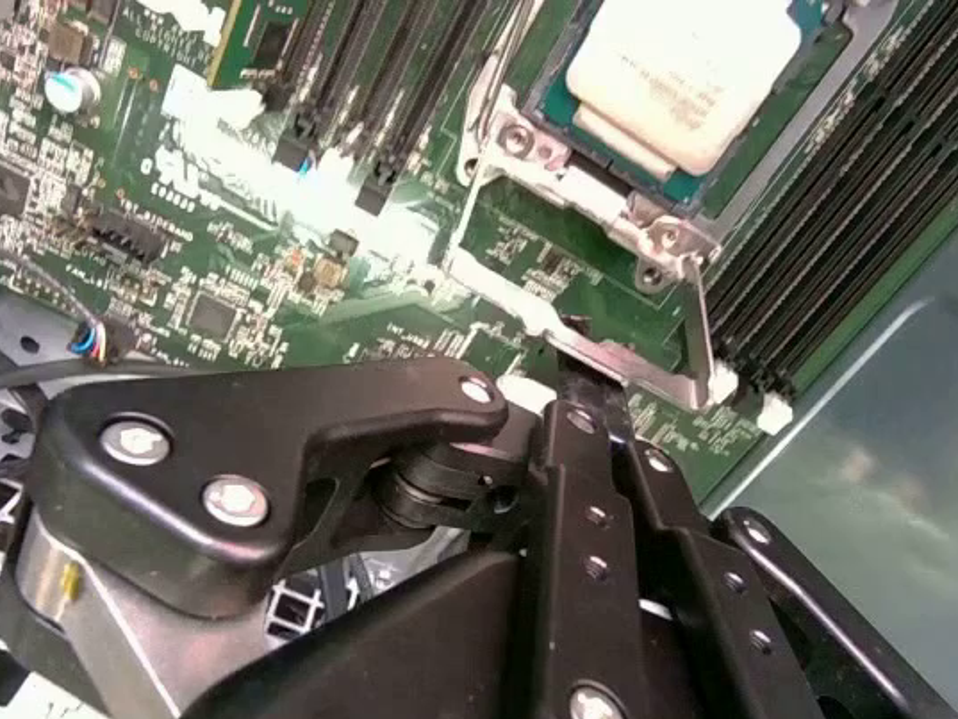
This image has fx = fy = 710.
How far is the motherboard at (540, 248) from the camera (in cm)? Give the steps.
Actual span ≈ 25.1 cm
Endpoints: (6, 248), (933, 248)
Span in pixels = 933 - 6 = 927 px
Depth = focal length · actual span / span in pixels = 710 · 25.1 / 927 = 19.2 cm
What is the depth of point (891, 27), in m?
0.163
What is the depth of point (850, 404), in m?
0.200
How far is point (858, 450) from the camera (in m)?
0.189
